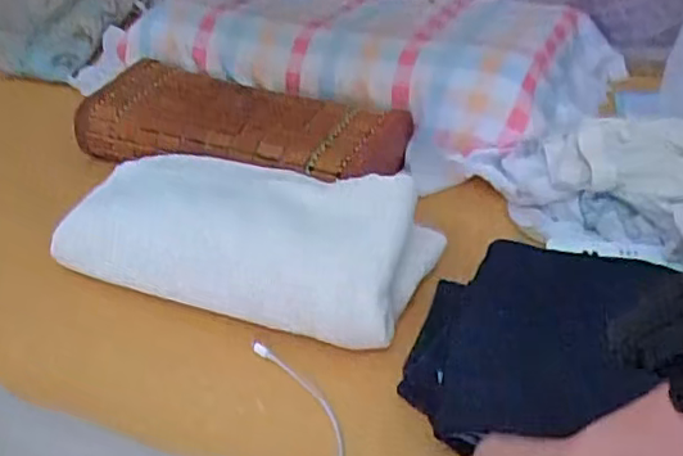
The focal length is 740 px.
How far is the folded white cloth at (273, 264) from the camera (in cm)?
72.1
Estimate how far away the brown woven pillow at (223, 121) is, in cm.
87.4
